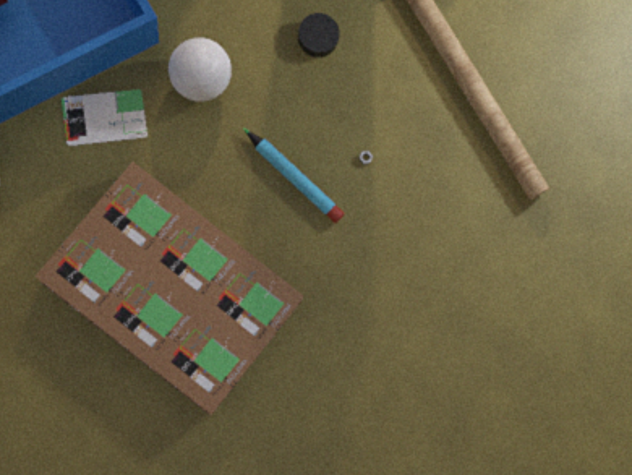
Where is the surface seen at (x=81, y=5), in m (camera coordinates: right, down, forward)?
(-0.256, -0.253, 1.349)

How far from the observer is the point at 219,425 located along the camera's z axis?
127.6cm

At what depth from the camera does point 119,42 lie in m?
1.288

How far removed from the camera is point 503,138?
134.5 cm

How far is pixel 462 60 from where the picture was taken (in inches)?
53.40

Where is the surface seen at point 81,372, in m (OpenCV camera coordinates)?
(-0.246, 0.141, 1.274)

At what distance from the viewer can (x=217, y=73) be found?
129.1 cm

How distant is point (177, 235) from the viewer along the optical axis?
1.276 metres

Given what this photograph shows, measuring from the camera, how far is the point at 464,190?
135.4cm

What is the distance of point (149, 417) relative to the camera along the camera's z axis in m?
1.271

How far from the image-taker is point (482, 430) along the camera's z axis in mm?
1302

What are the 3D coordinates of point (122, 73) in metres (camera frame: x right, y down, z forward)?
(-0.211, -0.178, 1.342)
